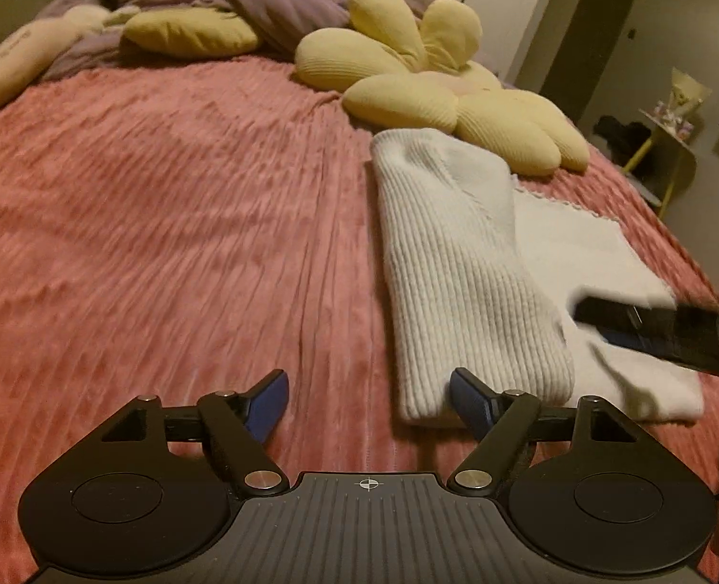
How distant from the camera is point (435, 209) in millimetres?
217

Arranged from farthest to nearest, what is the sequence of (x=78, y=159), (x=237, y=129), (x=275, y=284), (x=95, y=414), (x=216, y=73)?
(x=216, y=73)
(x=237, y=129)
(x=78, y=159)
(x=275, y=284)
(x=95, y=414)

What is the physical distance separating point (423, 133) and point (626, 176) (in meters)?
2.11

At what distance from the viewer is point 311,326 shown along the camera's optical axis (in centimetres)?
19.7

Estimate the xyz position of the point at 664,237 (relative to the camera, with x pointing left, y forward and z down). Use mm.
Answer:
(-535, 452, -96)

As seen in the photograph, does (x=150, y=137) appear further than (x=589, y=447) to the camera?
Yes

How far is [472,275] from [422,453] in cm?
9.4

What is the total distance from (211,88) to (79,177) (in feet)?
0.88

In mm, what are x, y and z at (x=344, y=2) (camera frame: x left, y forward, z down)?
(36, 561, -601)

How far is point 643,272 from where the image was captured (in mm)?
318

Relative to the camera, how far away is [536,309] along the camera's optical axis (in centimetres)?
16.0

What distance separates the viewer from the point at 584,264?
30.1 cm

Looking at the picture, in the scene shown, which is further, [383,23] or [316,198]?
[383,23]

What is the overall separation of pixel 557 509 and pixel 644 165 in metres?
2.53

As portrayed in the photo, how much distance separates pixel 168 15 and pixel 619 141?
236.9 cm

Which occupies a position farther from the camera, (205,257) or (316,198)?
(316,198)

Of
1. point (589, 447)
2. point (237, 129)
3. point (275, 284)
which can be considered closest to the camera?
point (589, 447)

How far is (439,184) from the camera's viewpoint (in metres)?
0.24

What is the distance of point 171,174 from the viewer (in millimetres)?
279

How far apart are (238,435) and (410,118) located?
16.02 inches

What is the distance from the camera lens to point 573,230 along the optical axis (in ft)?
1.11

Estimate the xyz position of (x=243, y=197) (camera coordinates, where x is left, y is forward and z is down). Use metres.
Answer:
(0.095, 0.273, -0.077)

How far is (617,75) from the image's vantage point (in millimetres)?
1926
